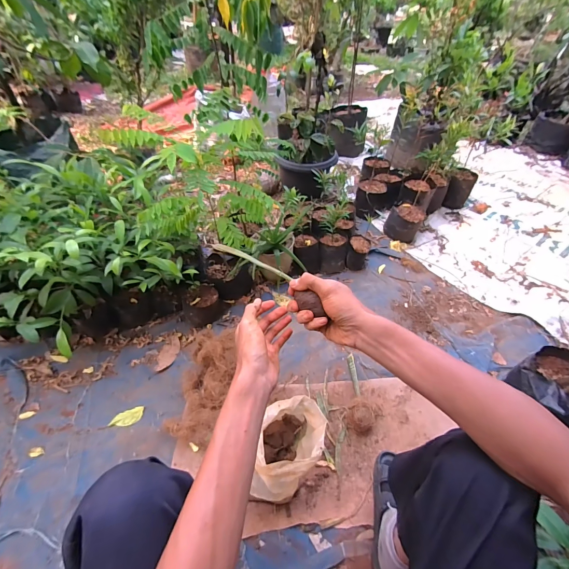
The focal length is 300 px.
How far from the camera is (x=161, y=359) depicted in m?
1.061

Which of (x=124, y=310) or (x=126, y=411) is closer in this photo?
(x=126, y=411)

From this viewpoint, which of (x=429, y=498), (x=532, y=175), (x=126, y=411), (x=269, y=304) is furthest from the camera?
(x=532, y=175)

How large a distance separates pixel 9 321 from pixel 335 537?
99.0 centimetres

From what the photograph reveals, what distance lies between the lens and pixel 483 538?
297 mm

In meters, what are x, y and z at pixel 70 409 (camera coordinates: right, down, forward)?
(-0.651, 0.381, 0.943)

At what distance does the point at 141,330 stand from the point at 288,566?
848mm

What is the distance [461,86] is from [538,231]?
905mm

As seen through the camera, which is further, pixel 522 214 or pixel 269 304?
pixel 522 214

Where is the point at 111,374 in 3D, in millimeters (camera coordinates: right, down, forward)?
(-580, 300, 1033)

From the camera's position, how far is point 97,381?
1014 mm

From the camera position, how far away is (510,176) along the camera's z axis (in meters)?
2.155

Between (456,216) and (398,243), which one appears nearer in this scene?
(398,243)

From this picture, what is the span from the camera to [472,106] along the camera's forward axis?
1215mm

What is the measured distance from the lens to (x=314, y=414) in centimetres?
75.2

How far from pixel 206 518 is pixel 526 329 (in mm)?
1304

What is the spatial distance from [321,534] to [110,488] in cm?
59.8

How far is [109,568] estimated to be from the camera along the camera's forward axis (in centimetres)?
29.4

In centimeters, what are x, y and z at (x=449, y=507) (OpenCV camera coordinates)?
(17.6, 23.8, 32.4)

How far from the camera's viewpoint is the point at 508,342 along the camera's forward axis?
3.594ft

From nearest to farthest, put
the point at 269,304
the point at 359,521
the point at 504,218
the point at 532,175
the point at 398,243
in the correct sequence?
1. the point at 269,304
2. the point at 359,521
3. the point at 398,243
4. the point at 504,218
5. the point at 532,175

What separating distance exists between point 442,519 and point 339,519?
505 millimetres

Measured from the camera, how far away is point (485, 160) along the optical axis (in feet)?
7.478
